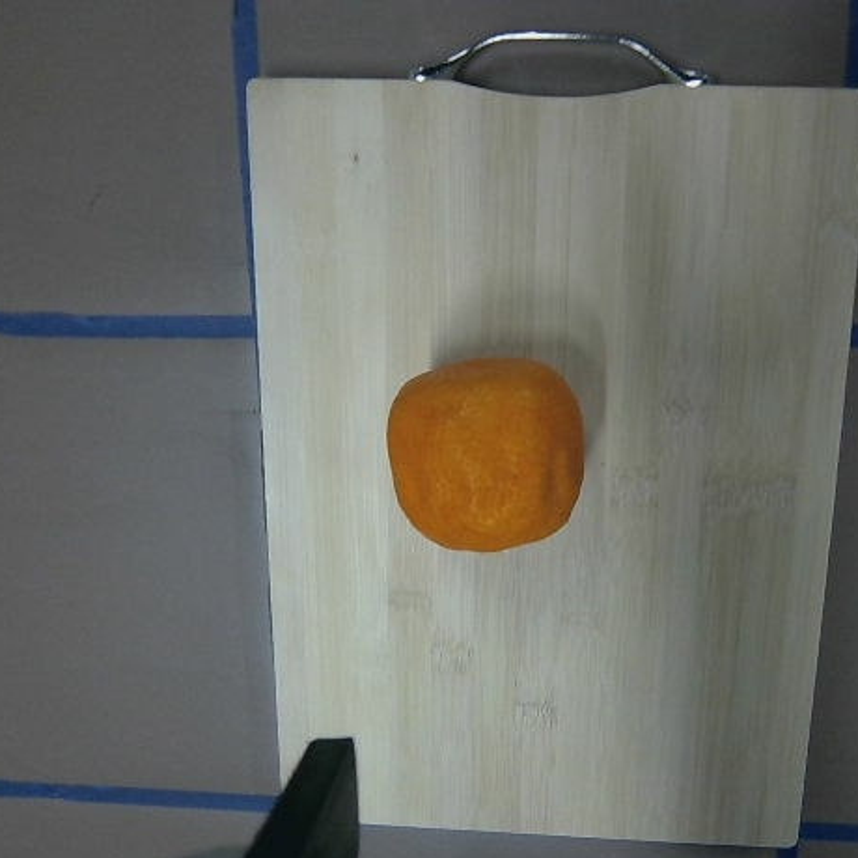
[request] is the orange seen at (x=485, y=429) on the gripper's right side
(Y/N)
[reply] N
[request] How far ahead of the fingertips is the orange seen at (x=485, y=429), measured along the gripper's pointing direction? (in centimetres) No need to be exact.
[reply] 15 cm
